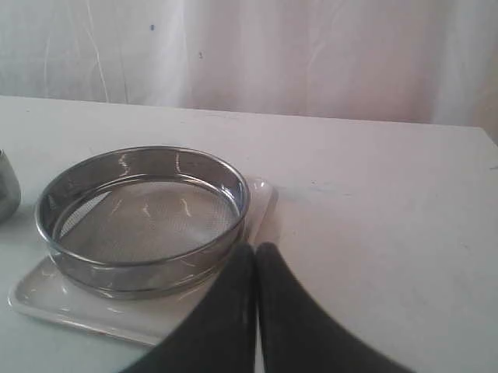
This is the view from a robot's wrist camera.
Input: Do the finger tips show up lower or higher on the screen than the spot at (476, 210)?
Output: Lower
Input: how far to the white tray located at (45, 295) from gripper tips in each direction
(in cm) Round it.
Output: Left: 18 cm, down: 15 cm and forward: 18 cm
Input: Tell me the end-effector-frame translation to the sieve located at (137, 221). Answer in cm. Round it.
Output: Left: 12 cm, down: 12 cm and forward: 27 cm
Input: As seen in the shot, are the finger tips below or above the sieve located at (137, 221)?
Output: Below
